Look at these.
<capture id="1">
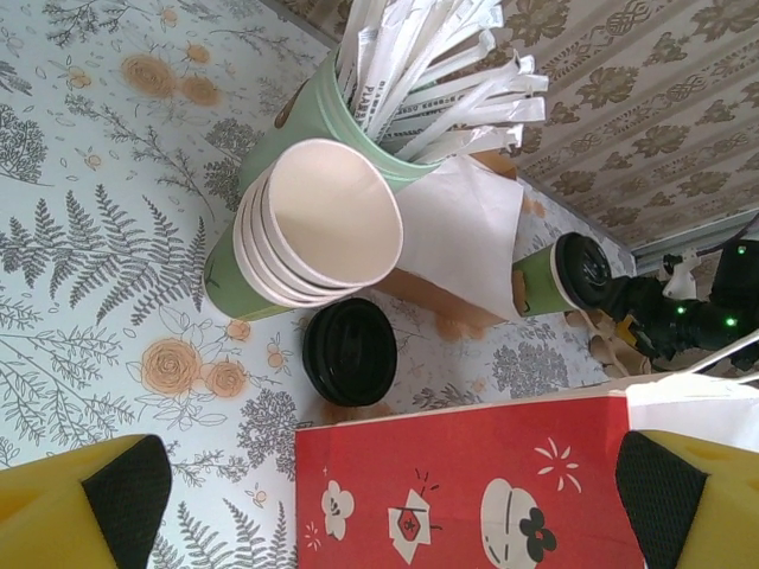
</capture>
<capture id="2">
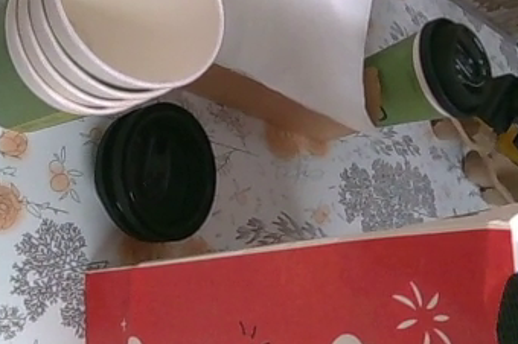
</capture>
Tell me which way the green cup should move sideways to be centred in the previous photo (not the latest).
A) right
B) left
B
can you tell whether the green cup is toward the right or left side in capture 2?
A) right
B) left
A
